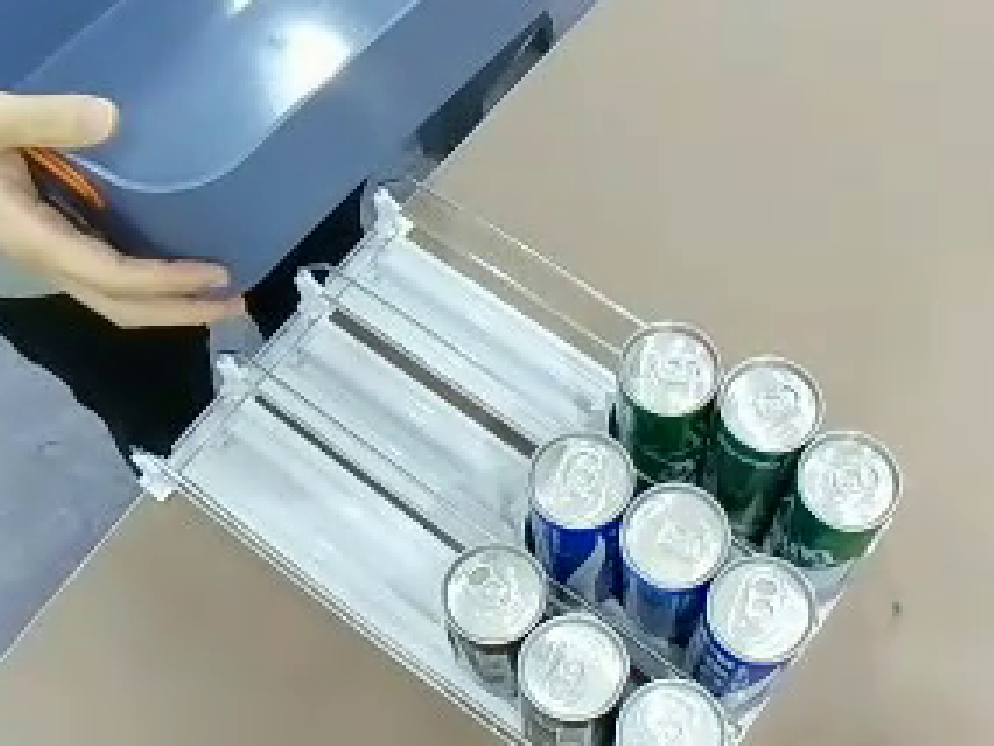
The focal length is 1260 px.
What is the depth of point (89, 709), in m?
0.711
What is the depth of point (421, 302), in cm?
78.9
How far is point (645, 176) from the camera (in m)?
0.824
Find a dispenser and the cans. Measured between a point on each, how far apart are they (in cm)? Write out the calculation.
Dispenser: at (369, 408), depth ~ 76.4 cm
Cans: at (670, 590), depth ~ 57.6 cm
Gap in the image plane ~ 18.4 cm
Depth gap = 76.4 - 57.6 = 18.8 cm
Straight-line distance = sqrt(gap in the image plane**2 + depth gap**2) = sqrt(18.4**2 + 18.8**2) = 26.3 cm
